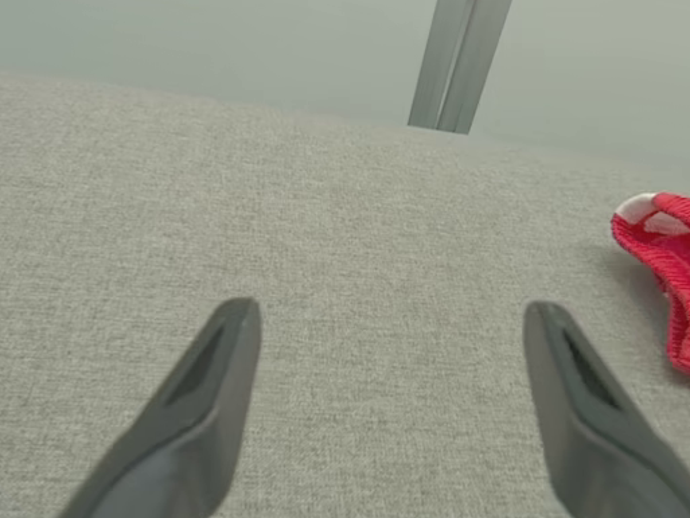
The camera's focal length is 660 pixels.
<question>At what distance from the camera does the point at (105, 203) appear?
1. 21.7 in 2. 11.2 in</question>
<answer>2. 11.2 in</answer>
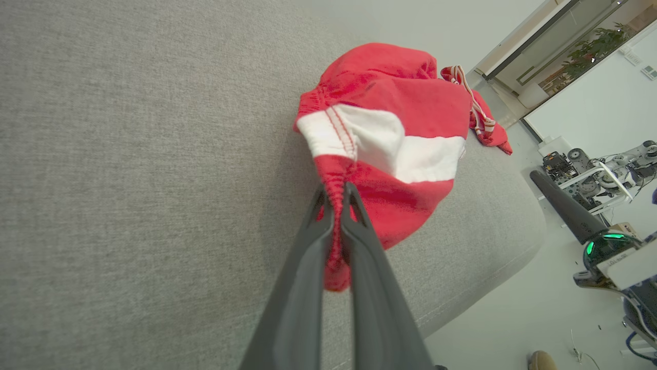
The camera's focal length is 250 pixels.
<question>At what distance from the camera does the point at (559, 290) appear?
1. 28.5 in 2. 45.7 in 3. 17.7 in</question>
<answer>2. 45.7 in</answer>
